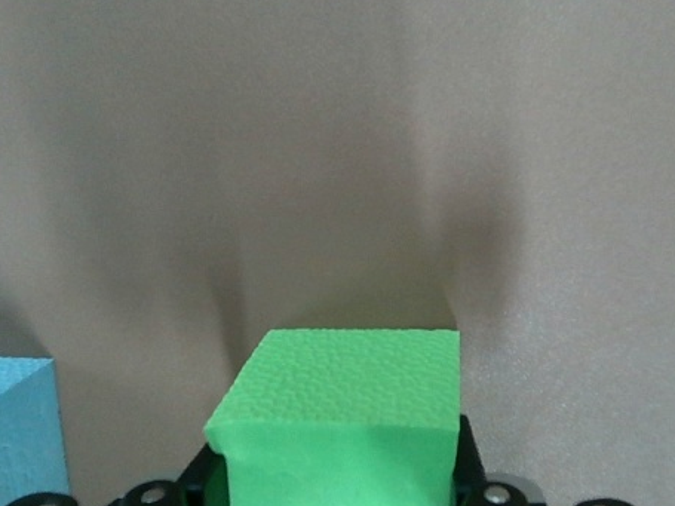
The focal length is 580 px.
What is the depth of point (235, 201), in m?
0.176
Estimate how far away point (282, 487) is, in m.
0.128
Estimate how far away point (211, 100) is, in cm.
17.1
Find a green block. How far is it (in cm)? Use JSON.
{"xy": [336, 426], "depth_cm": 12.5}
